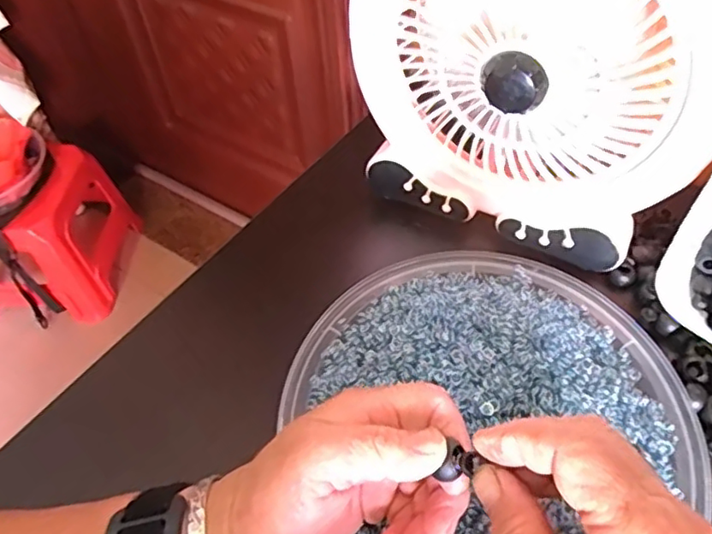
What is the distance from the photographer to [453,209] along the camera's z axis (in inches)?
17.40

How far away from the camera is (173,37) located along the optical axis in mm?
1098

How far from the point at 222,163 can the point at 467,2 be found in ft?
3.83

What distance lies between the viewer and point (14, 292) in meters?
1.30

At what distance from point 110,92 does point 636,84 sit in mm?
1262

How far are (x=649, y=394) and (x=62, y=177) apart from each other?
1182 millimetres

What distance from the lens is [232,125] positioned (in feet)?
4.15

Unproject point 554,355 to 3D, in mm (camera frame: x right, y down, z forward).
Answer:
(122, 53, 360)

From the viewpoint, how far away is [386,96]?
0.42 meters

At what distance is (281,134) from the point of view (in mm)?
1181

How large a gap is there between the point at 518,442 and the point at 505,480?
0.073 ft

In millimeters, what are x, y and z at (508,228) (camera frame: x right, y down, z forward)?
(114, -29, 430)

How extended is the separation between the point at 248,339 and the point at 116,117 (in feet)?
3.56

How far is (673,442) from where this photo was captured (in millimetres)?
340

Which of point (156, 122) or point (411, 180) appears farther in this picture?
point (156, 122)

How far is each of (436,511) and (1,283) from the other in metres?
1.31

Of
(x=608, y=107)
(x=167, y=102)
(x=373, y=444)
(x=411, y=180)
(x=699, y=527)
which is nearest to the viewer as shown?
(x=699, y=527)

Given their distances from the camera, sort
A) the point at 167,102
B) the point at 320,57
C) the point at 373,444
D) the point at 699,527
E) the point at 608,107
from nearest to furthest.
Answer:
1. the point at 699,527
2. the point at 373,444
3. the point at 608,107
4. the point at 320,57
5. the point at 167,102

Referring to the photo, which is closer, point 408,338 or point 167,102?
point 408,338

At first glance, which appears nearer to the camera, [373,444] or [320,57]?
[373,444]

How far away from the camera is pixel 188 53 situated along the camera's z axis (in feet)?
3.61

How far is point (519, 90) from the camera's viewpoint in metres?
0.33

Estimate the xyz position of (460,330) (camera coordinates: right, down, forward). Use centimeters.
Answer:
(6.5, 3.8, 36.5)
